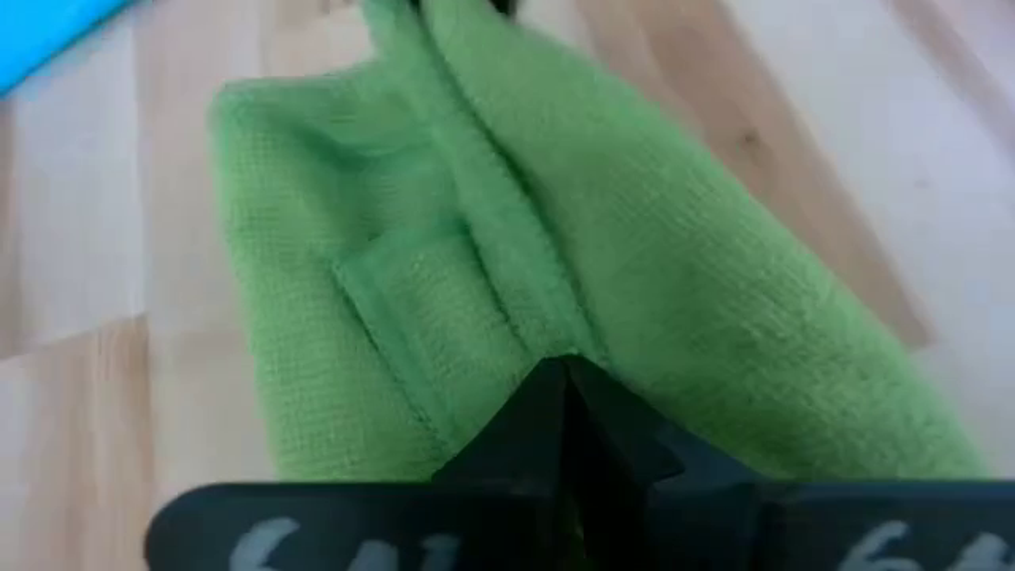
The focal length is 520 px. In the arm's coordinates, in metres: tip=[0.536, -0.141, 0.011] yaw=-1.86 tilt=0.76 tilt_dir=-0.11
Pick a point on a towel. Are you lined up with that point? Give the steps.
Towel: at (524, 252)
Where the gripper would land, going straight down: (561, 386)
Gap right in the image ≈ -0.006 m
Gap up in the image ≈ 0.027 m
Image right, in the arm's axes = (cos(yaw), sin(yaw)) = (cos(-1.86), sin(-1.86)) = (-0.285, -0.958)
Image up, in the arm's axes = (-sin(yaw), cos(yaw)) = (0.958, -0.285)
Move = gap right · image right + gap up · image up = -0.006 · (-0.285, -0.958) + 0.027 · (0.958, -0.285) = (0.028, -0.002) m
Target = tip + move = (0.536, -0.141) + (0.028, -0.002) = (0.564, -0.143) m
Length of the move = √(0.028² + (-0.002)²) = 0.028 m
Lined up (within 0.02 m)? 0.028 ≥ 0.02, so no
